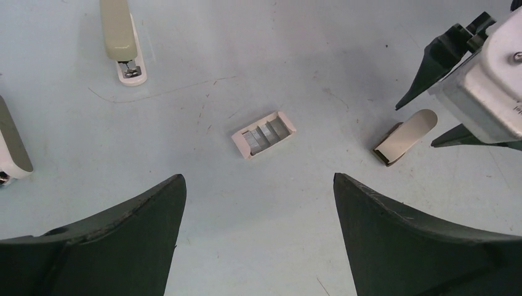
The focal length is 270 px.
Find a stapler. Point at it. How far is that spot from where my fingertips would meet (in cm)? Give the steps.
Where the fingertips would meet: at (259, 180), depth ≈ 14.9 cm
Stapler: at (122, 42), depth ≈ 25.4 cm
Ahead = object depth - fingertip depth = 25.4 - 14.9 = 10.5 cm
Right of the fingertips ≈ -13.4 cm
Down from the fingertips ≈ -12.0 cm
Distance = √(ahead² + right² + down²) = √(10.5² + (-13.4)² + (-12.0)²) = 20.8 cm
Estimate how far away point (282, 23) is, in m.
0.359
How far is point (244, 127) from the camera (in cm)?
29.7
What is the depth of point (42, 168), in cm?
25.6
